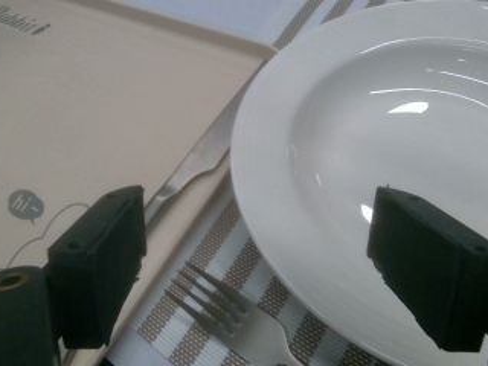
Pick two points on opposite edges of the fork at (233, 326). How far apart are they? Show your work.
True span ≈ 2.3 cm
Edge pixels: (223, 341), (250, 303)
Span in pixels = sqrt((250 - 223)^2 + (341 - 303)^2) = 47 px
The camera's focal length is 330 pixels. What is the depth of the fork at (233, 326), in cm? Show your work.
Distance from the camera = focal length * true span / span in pixels = 330 * 2.3 / 47 = 16.1 cm
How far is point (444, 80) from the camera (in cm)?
19.5
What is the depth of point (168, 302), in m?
0.17
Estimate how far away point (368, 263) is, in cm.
14.9
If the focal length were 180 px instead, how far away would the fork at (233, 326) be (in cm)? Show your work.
Distance from the camera = focal length * true span / span in pixels = 180 * 2.3 / 47 = 8.8 cm
